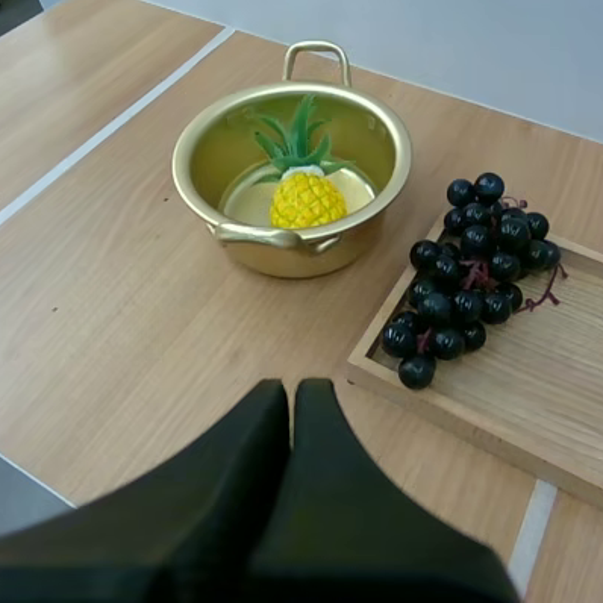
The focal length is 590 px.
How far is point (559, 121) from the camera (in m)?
0.53
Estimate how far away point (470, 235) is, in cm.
37.9
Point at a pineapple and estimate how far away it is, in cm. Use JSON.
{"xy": [306, 200], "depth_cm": 39.6}
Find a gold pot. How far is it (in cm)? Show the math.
Position in the image: (215, 152)
Endpoints: (236, 92), (365, 249)
Span in the image = √((365 - 236)² + (249 - 92)²) = 203 px
Physical span ≈ 15.7 cm
Depth = focal length × physical span / span in the image = 590 × 15.7 / 203 = 45.6 cm
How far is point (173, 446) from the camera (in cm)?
34.6
